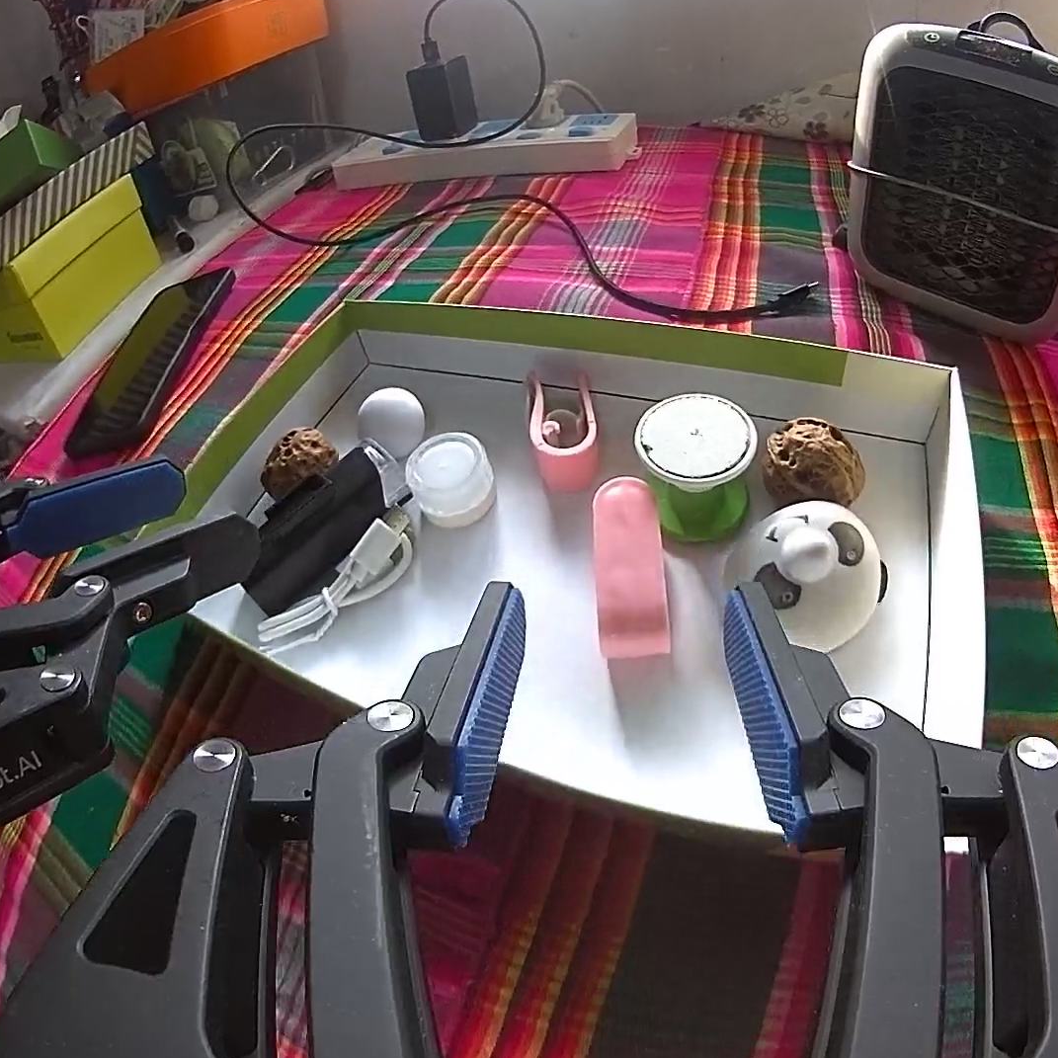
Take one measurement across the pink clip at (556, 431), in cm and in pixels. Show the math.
Real size ~ 2.2 cm
Endpoints: (529, 434), (596, 429)
Size in pixels = sqrt((596 - 529)**2 + (434 - 429)**2) = 67 px
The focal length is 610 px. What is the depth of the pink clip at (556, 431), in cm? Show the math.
Depth = focal length * real size / size in pixels = 610 * 2.2 / 67 = 20.0 cm
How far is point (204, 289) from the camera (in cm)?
32.1
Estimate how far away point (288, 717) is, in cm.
14.8
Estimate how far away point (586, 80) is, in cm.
50.2
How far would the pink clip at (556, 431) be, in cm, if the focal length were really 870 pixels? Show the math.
Depth = focal length * real size / size in pixels = 870 * 2.2 / 67 = 28.6 cm
